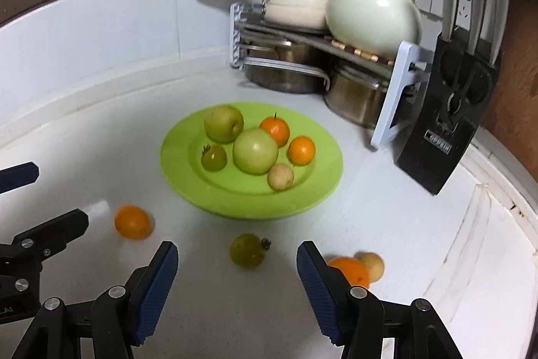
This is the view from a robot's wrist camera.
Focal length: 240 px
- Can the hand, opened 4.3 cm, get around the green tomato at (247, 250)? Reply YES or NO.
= YES
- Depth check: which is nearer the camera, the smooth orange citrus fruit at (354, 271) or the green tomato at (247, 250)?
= smooth orange citrus fruit
